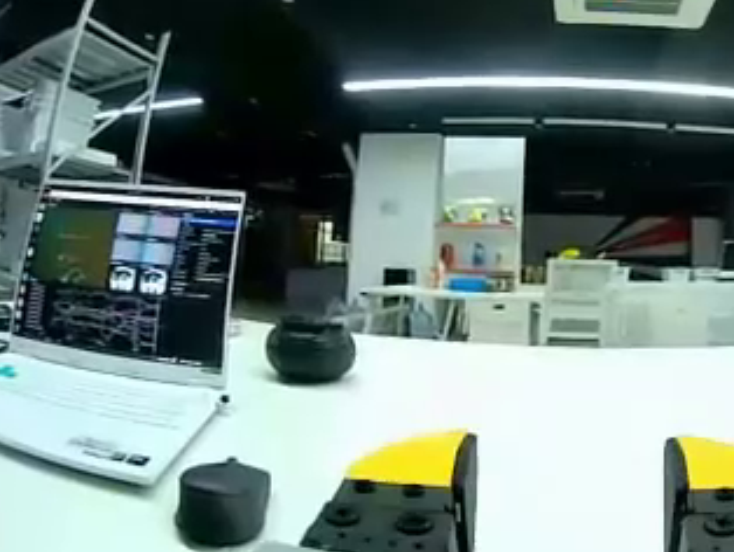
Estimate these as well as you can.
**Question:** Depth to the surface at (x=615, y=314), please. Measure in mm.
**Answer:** The surface at (x=615, y=314) sits about 1055 millimeters away.

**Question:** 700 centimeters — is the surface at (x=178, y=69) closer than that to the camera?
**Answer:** Yes.

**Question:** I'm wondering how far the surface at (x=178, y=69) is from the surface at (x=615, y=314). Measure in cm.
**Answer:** I'd say 450.0 centimeters.

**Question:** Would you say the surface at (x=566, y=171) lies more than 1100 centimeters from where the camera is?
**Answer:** No.

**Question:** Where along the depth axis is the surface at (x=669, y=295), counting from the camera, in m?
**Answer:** Close to 1.014 meters.

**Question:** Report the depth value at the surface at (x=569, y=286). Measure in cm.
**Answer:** Roughly 285.8 centimeters from the viewpoint.

